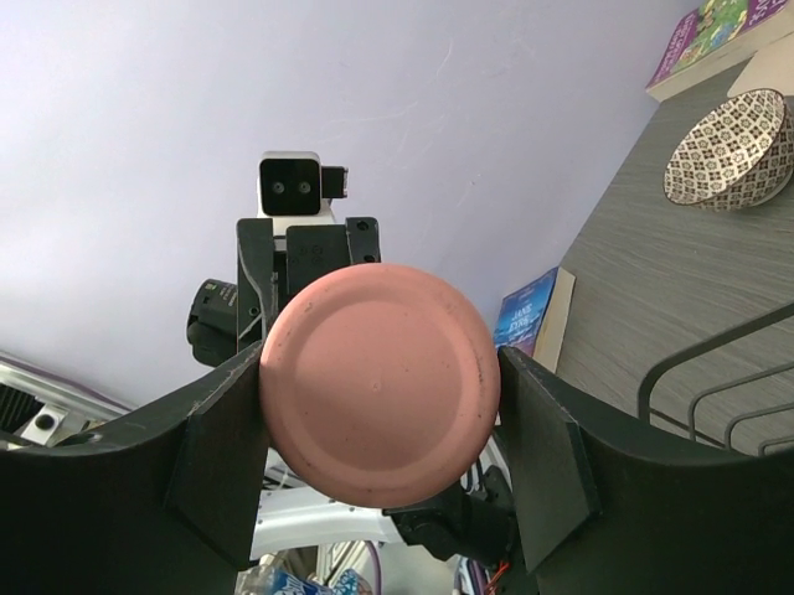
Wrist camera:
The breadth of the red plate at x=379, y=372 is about 5.8 centimetres.
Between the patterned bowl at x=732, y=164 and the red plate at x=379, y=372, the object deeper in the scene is the patterned bowl.
